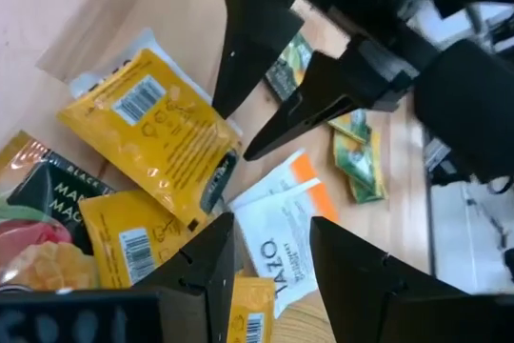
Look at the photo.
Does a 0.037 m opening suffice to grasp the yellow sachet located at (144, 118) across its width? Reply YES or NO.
NO.
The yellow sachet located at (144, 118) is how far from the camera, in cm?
14.1 cm.
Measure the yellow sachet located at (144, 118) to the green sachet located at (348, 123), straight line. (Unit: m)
0.184 m.
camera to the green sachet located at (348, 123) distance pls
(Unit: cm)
26.5 cm.
